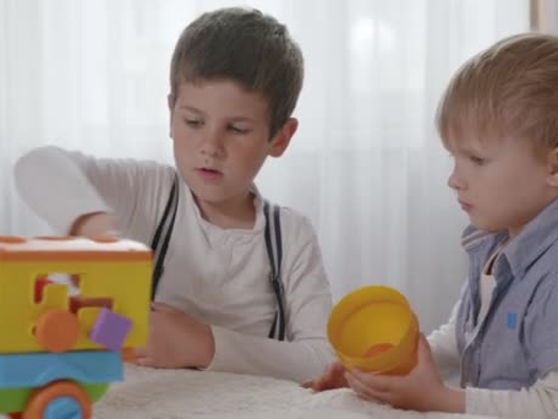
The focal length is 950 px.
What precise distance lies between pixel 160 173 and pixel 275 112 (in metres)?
0.20

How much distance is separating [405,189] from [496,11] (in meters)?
0.50

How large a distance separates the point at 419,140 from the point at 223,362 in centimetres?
123

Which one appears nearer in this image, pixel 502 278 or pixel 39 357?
pixel 39 357

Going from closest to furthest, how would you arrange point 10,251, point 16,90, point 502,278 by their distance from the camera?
point 10,251
point 502,278
point 16,90

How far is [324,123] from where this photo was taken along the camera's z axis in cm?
227

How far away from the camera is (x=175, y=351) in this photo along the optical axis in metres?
1.22

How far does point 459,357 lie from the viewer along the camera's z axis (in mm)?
1424

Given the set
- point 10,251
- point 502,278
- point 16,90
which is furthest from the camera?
point 16,90

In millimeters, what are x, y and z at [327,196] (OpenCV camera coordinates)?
(116, -31, 2296)

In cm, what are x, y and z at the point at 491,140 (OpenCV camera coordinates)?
(28, -9, 124)

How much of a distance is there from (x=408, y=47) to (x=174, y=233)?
1078 mm

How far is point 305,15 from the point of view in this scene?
7.31 feet

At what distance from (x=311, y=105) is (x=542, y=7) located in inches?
25.4

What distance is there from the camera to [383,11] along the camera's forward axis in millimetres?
2298

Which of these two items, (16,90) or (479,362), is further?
(16,90)

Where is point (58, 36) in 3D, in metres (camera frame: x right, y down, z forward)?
(-0.49, -0.38, 2.12)

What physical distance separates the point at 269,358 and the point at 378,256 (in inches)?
41.6

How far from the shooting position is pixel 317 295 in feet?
4.83

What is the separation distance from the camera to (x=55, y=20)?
6.95 feet

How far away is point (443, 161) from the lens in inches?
93.2

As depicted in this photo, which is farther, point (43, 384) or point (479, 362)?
point (479, 362)

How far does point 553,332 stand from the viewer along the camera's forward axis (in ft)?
3.65
